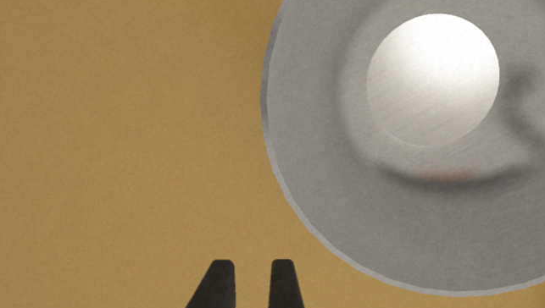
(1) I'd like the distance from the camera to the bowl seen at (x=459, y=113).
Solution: 29 centimeters.
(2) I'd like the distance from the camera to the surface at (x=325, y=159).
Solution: 27 centimeters.
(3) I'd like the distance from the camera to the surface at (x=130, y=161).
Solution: 31 centimeters.
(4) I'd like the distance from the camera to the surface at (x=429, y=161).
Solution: 29 centimeters.
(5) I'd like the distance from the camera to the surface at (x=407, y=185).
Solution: 29 centimeters.
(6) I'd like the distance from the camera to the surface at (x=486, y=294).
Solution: 23 centimeters.
